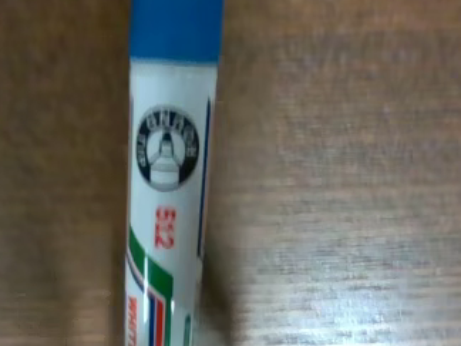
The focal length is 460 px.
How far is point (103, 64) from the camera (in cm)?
8.7
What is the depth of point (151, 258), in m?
0.082
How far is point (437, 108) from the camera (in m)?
0.091
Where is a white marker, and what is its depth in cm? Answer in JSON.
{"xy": [177, 14], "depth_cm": 7.1}
